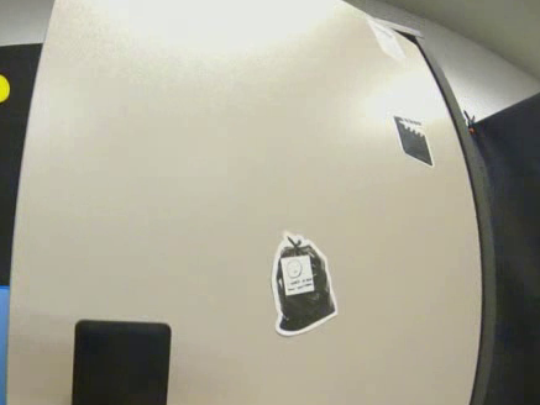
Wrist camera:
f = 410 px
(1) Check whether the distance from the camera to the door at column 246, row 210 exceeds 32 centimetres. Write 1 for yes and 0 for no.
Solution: 0
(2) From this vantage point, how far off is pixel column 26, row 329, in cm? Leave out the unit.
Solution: 11.6
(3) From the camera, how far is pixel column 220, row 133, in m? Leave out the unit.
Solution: 0.186
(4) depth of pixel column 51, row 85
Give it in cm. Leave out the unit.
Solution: 16.1
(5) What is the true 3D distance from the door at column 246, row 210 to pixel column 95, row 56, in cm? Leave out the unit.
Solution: 11.5
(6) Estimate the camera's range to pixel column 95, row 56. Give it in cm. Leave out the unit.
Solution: 17.6
